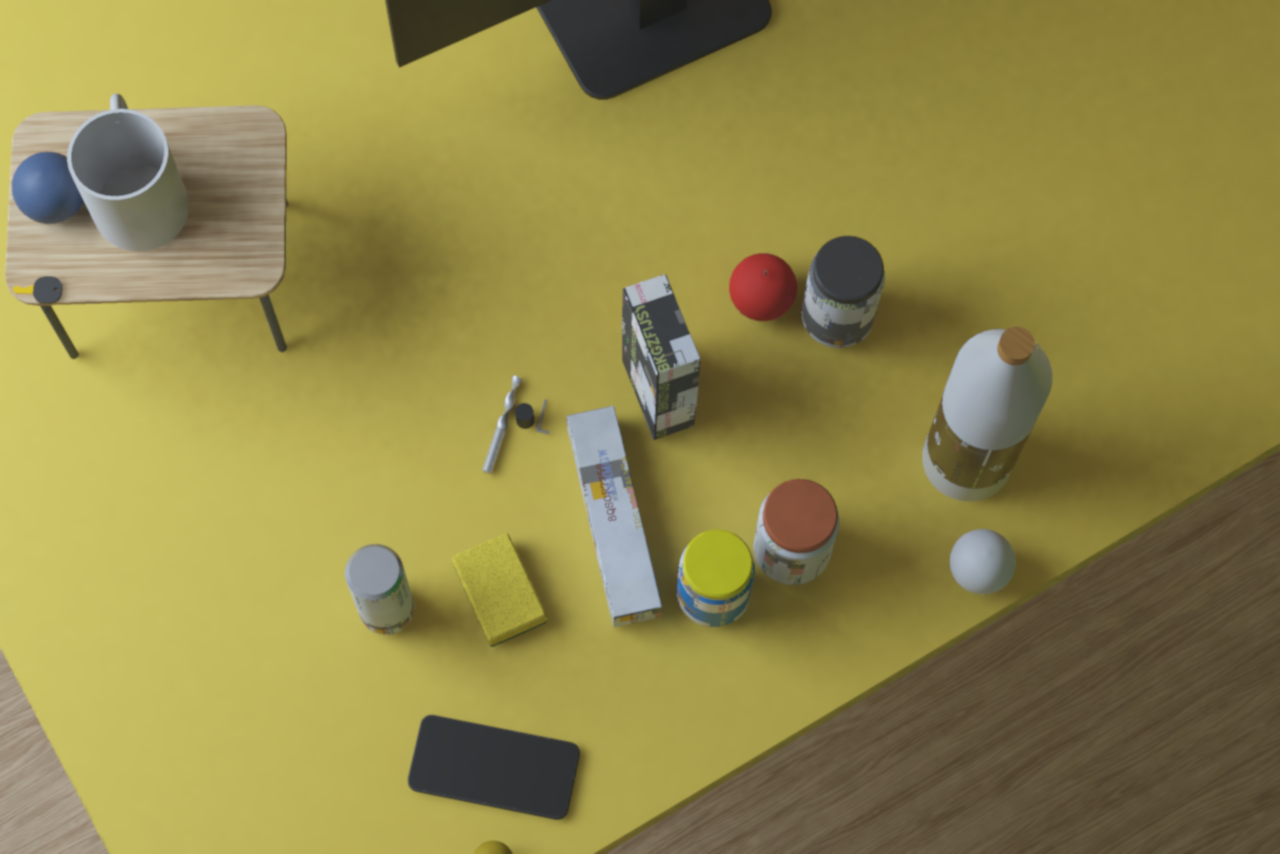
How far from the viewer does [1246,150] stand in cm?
248.3

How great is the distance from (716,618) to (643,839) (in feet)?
2.92

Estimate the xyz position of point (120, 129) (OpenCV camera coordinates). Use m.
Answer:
(-0.470, -0.269, 2.187)

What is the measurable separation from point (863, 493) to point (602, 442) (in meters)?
0.26

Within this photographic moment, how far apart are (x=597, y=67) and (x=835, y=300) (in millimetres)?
393

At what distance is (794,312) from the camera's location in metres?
2.42

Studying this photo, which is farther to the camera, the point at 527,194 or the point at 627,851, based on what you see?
the point at 627,851

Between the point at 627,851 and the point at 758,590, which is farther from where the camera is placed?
the point at 627,851

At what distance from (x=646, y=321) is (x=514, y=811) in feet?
1.54

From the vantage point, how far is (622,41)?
250.6 cm

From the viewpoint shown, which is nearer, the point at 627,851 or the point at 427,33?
the point at 427,33

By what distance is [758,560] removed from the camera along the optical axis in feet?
7.59

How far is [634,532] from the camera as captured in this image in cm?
230.0

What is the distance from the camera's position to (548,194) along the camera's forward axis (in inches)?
96.79

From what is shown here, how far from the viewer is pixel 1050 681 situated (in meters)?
3.16

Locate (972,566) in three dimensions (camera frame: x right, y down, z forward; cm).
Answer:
(31.3, 13.1, 227.4)

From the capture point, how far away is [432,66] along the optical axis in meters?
2.50
